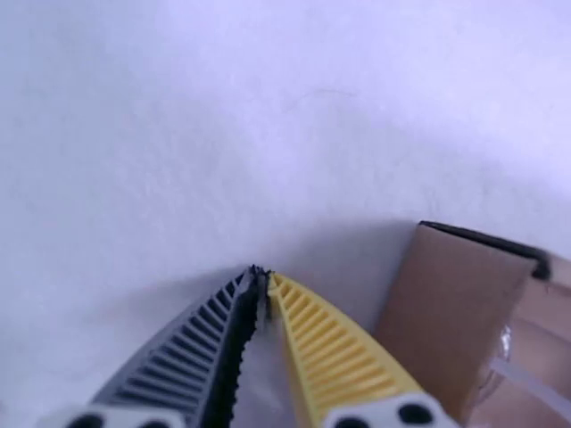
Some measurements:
How far does point (130, 137) lie from the point of view of this shot (cm)?
Estimated at 13.5 centimetres.

For this image, is point (437, 83) less than 25 centimetres away from the camera? Return a boolean.
True

What's the distance from my viewpoint to point (492, 141) (cm)?
It's 15.0 centimetres away.

depth of point (402, 131)
Use cm.
14.6 centimetres from the camera.

I want to know how far point (316, 272) is from the camera. Use cm.
Point (316, 272) sits about 15.0 centimetres away.

I'm wondering how far point (437, 83) is from point (130, 137). Use cm.
Roughly 10.9 centimetres.

distance from camera to point (19, 114) (cm)?
Point (19, 114) sits about 13.1 centimetres away.

